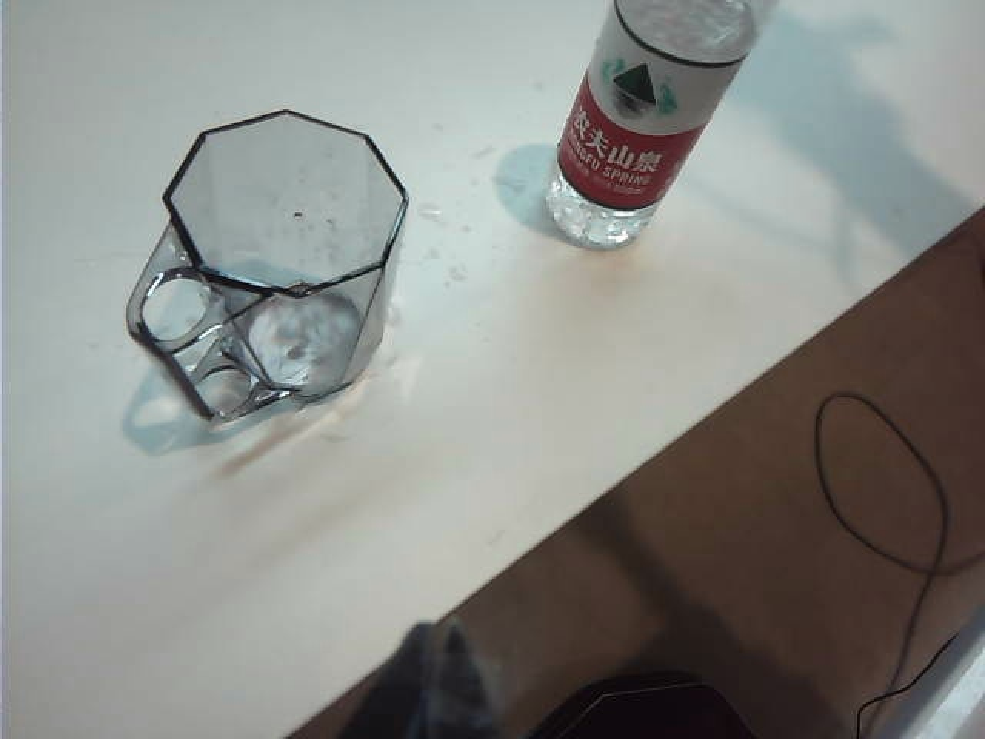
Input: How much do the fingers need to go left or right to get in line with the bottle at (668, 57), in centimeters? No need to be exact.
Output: 7 cm right
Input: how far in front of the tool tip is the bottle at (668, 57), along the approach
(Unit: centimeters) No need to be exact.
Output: 25 cm
